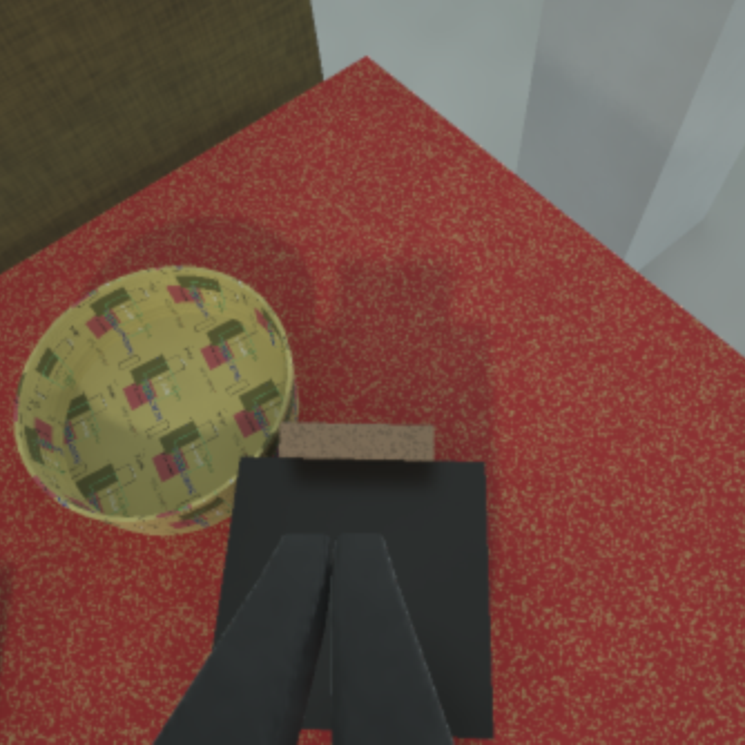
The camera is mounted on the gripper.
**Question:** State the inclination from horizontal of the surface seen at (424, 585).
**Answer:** 0°

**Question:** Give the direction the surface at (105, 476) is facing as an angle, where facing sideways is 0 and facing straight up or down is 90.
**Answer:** 90°

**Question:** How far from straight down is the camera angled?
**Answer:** 26°

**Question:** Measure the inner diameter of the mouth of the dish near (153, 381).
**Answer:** 14 centimetres

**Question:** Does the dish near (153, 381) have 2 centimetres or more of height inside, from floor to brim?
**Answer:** yes

